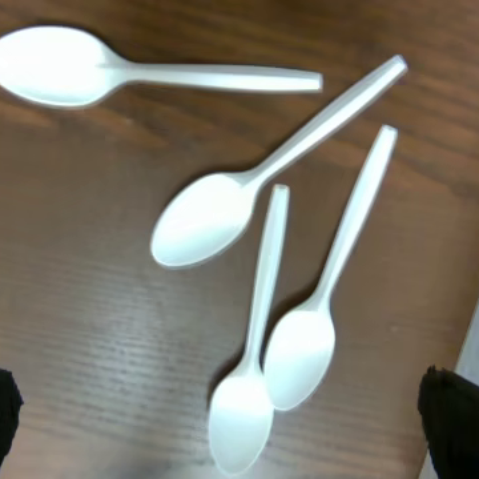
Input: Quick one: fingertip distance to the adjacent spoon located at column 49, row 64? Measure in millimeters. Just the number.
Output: 188
